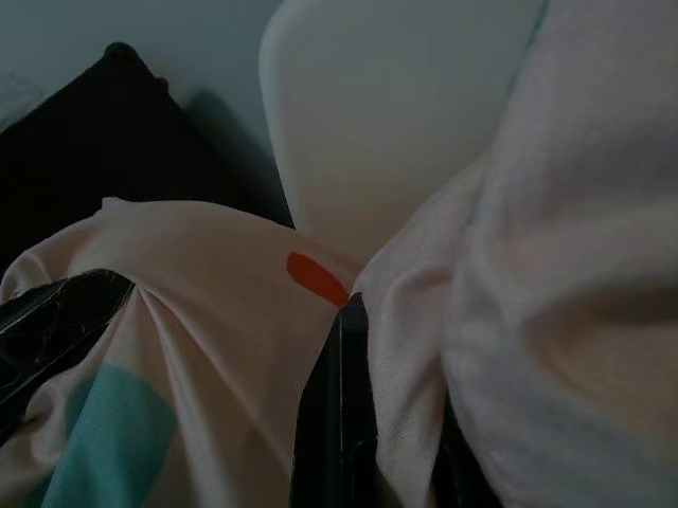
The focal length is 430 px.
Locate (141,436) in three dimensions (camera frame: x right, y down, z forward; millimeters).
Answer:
(-48, 46, 104)

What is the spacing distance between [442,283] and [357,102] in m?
0.36

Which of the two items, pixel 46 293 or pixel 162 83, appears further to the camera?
pixel 162 83

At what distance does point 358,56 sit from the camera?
1.256 feet

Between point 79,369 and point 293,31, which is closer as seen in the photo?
point 79,369

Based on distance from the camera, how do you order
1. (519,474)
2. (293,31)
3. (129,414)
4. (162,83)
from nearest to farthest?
(519,474)
(129,414)
(293,31)
(162,83)

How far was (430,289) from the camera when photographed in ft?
0.23

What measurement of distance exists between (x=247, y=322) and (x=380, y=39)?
1.058ft

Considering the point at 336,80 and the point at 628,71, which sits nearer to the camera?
the point at 628,71

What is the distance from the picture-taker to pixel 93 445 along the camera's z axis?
101mm

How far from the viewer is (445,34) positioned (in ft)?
1.18

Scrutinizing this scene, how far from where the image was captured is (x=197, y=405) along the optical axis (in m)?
0.11

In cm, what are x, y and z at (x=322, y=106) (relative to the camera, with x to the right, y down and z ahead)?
(-1.6, -13.5, 40.6)

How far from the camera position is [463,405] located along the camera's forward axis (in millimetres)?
62

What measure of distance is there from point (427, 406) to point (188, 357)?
76 millimetres

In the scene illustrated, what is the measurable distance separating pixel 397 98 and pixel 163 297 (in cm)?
32.4

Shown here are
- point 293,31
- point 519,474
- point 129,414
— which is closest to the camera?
point 519,474

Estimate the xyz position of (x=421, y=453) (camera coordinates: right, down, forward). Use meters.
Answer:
(0.012, 0.030, 0.062)

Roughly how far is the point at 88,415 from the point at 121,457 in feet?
0.05

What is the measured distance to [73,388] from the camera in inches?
4.67

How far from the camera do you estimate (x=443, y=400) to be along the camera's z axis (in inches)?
2.52

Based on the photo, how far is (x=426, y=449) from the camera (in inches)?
2.46

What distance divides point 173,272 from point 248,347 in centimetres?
3.6
